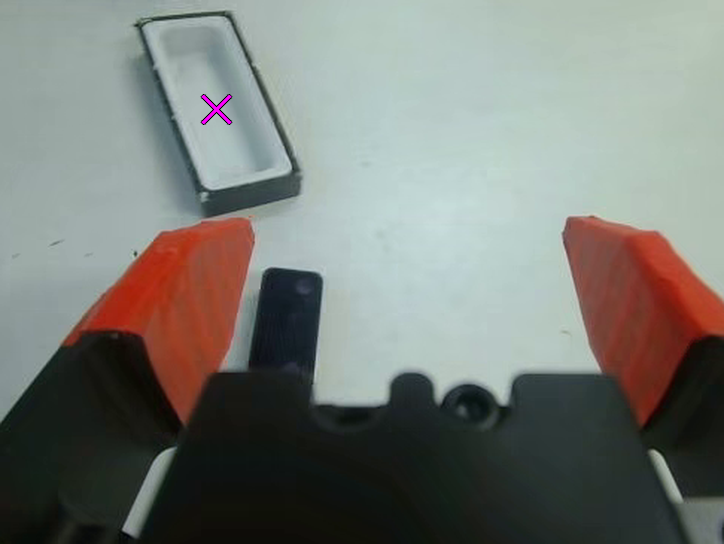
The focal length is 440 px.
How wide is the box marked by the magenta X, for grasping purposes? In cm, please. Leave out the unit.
4.8
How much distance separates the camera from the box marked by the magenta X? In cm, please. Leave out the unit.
23.6
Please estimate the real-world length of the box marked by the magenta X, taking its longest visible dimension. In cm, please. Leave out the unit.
10.8
